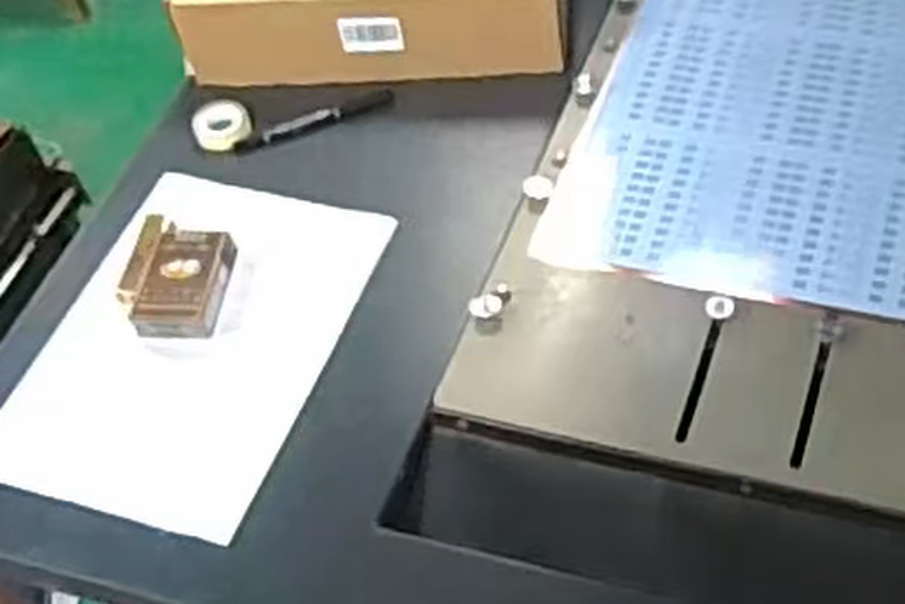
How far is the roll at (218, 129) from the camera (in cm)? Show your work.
Opposite edges: (190, 126), (253, 126)
Physical size ≈ 5.3 cm
Size in pixels = 253 - 190 = 63 px
Focal length ≈ 1190 px
Depth = focal length * physical size / size in pixels = 1190 * 5.3 / 63 = 100.1 cm
